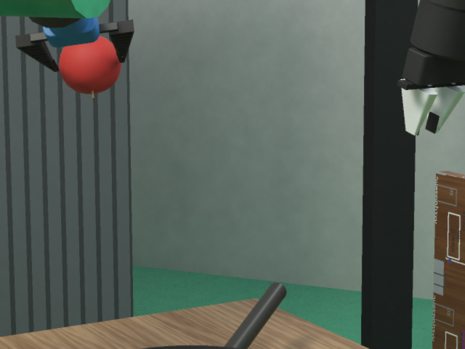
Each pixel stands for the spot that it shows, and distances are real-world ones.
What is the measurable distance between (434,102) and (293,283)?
3.186 meters

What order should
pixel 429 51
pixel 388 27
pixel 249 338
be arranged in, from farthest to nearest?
pixel 388 27, pixel 249 338, pixel 429 51

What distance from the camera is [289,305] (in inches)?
168.74

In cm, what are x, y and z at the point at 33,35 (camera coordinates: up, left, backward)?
(16.4, 23.6, -167.8)

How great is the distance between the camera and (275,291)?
1.618m

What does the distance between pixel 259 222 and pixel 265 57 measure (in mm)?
534

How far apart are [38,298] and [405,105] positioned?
1.451 m

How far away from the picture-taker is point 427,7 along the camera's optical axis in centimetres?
132.6

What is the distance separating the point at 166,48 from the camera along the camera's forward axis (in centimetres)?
461.5

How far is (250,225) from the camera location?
458.3 cm

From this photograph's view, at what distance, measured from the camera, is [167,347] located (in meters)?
1.495

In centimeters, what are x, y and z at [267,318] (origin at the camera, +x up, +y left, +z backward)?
(-16.1, -3.8, -157.5)

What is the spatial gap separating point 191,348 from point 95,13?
36.9cm

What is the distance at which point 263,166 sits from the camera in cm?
453.0

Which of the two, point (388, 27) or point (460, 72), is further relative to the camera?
point (388, 27)

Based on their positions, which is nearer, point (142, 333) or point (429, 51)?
point (429, 51)

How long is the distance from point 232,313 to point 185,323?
7.3 centimetres

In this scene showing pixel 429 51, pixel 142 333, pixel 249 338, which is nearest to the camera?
pixel 429 51

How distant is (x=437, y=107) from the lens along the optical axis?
1.387 metres

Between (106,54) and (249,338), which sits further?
(106,54)

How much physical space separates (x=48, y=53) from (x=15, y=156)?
3.024 ft

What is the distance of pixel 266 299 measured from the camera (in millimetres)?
1599

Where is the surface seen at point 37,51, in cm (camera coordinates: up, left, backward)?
(14.8, 23.6, -170.9)
